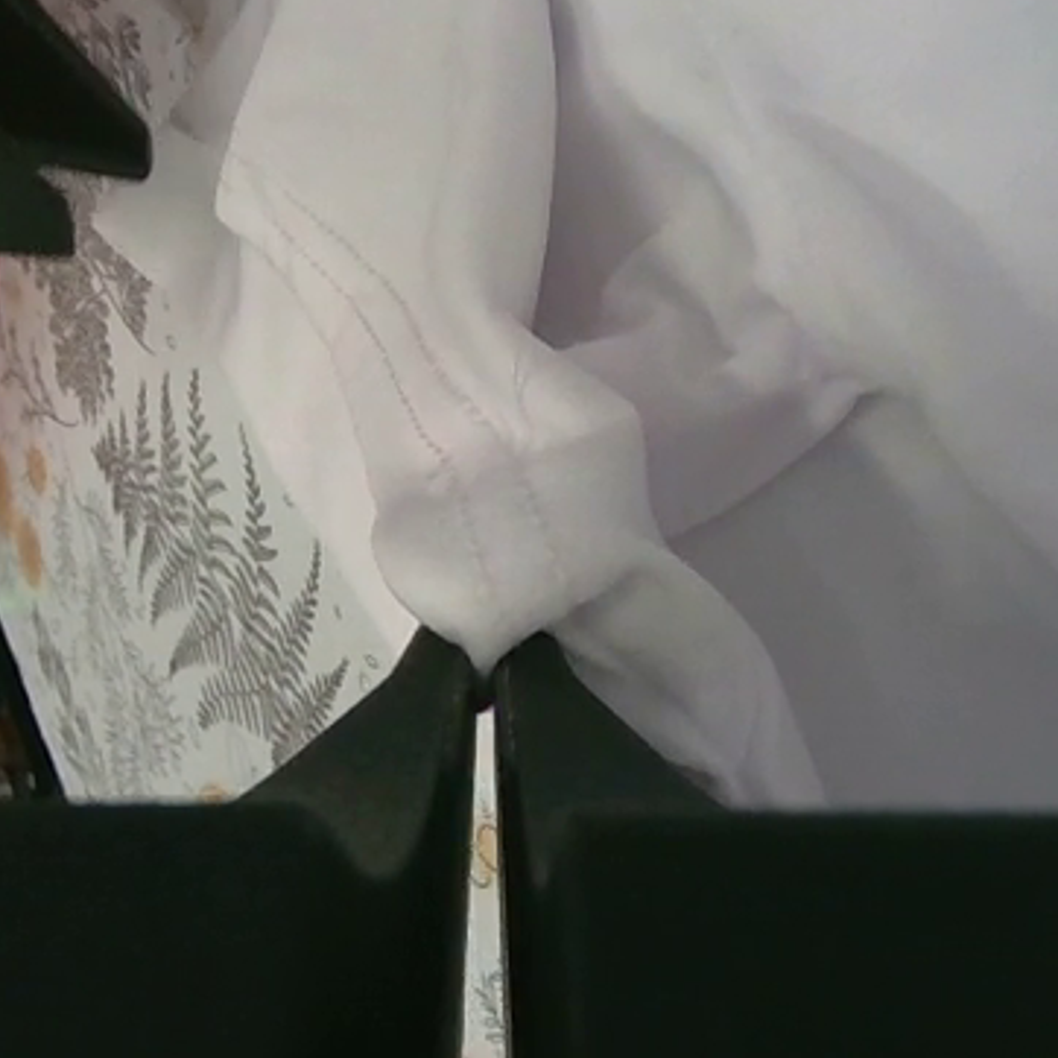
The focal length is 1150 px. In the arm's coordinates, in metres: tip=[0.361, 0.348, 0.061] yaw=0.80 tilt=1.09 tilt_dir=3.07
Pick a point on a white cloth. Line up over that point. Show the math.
White cloth: at (980, 86)
Going straight down, the gripper lands at: (702, 561)
Offset right in the picture ≈ 0.043 m
Offset up in the picture ≈ 0.064 m
Picture right, in the arm's axes = (cos(yaw), sin(yaw)) = (cos(0.80), sin(0.80)) = (0.697, 0.717)
Picture up, in the arm's axes = (-sin(yaw), cos(yaw)) = (-0.717, 0.697)
Move = offset right * picture right + offset up * picture up = 0.043 * (0.697, 0.717) + 0.064 * (-0.717, 0.697) = (-0.016, 0.075) m
Target = tip + move = (0.361, 0.348) + (-0.016, 0.075) = (0.345, 0.423) m
Length of the move = sqrt((-0.016)^2 + 0.075^2) = 0.077 m
Lined up to begin with (within 0.02 m)? 0.077 >= 0.02, so no
